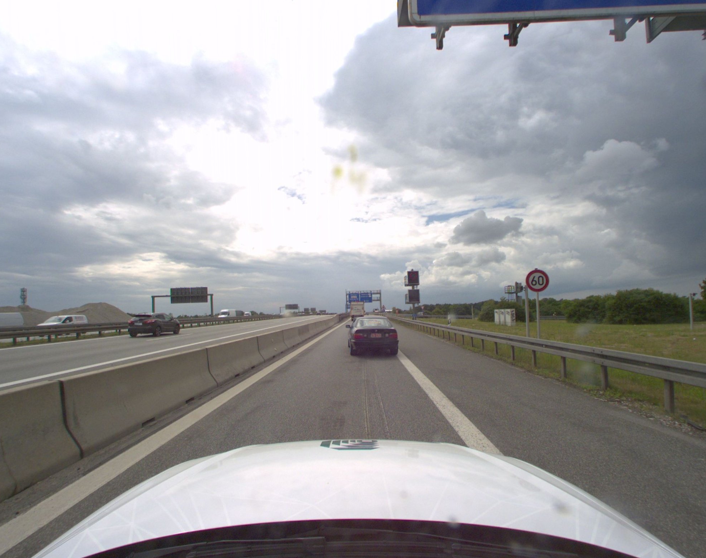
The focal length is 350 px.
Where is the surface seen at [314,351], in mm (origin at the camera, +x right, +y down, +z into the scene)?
(-1507, 2772, 13272)

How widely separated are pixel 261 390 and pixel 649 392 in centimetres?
706

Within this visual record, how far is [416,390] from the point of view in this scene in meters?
6.51

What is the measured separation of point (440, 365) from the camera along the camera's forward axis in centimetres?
957

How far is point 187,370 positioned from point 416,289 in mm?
38698

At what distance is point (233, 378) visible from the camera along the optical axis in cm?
779

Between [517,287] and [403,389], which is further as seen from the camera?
[517,287]

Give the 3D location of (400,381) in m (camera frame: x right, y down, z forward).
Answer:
(1.01, 2.17, 7.34)

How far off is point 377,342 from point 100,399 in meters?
7.82

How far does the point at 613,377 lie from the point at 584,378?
80 cm

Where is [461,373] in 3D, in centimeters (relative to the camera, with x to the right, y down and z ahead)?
(258, 223, 825)

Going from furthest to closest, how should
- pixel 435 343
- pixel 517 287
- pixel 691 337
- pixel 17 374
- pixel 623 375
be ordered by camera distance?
pixel 691 337 > pixel 435 343 > pixel 517 287 > pixel 17 374 > pixel 623 375

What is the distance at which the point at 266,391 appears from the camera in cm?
661

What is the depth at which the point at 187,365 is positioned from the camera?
6177 mm

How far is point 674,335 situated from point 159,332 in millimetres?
30340

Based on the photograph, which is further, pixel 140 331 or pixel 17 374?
pixel 140 331

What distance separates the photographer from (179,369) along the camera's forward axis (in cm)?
586

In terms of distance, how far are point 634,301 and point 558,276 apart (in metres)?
31.1

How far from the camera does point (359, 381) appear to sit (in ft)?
24.3

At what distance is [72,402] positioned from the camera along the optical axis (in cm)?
366

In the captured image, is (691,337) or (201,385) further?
(691,337)

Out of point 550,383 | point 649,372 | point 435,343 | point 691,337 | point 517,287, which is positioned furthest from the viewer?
point 691,337

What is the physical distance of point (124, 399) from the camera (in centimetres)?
446
